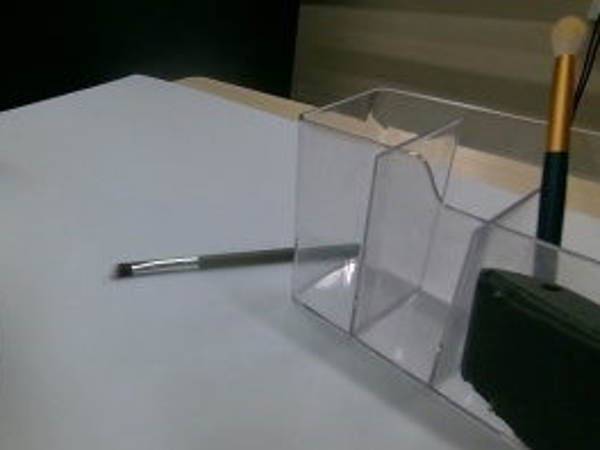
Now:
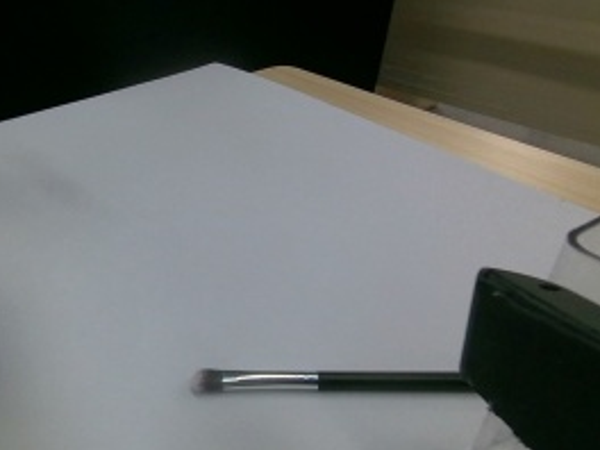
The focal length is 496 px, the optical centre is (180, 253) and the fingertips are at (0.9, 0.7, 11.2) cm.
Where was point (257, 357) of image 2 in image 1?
[158, 255]
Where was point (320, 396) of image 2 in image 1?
[202, 272]
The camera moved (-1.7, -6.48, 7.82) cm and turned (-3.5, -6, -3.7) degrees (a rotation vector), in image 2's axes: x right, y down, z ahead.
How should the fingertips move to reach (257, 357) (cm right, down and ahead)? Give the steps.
Same point in image 1: (158, 255)
Lens distortion: small
Without the rotation = (158, 255) rotated by (3.5, 6, 3.7) degrees = (211, 225)
Shift in y = 225 - 357 = -132 px
Pixels from centre = 225 - 253 = -28 px
Depth = (focal length · move down - pixels from centre · move ahead) / shift = (496 · (-6.48) - (-28) · 7.82) / (-132) = (-3214.08 - (-218.96)) / (-132) = -2995.12 / (-132) = 22.7 cm
Right of the camera = (x - centre x) · depth / focal length = (257 - 180) · 22.7 / 496 = 3.5 cm
Down from the camera = (y - centre y) · depth / focal length = (357 - 253) · 22.7 / 496 = 4.8 cm
Offset = (right, down, depth) - fingertips = (3.5, 4.8, 22.7) - (0.9, 0.7, 11.2) = (2.6, 4.1, 11.5) cm
Between the fingers? no
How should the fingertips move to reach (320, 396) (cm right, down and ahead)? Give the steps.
Same point in image 1: (202, 272)
Lens distortion: small
Without the rotation = (202, 272) rotated by (3.5, 6, 3.7) degrees = (254, 245)
Shift in y = 245 - 396 = -151 px
Pixels from centre = 245 - 253 = -8 px
Depth = (focal length · move down - pixels from centre · move ahead) / shift = (496 · (-6.48) - (-8) · 7.82) / (-151) = (-3214.08 - (-62.56)) / (-151) = -3151.52 / (-151) = 20.9 cm
Right of the camera = (x - centre x) · depth / focal length = (320 - 180) · 20.9 / 496 = 5.9 cm
Down from the camera = (y - centre y) · depth / focal length = (396 - 253) · 20.9 / 496 = 6.0 cm
Offset = (right, down, depth) - fingertips = (5.9, 6.0, 20.9) - (0.9, 0.7, 11.2) = (5.0, 5.3, 9.7) cm
Between the fingers? no
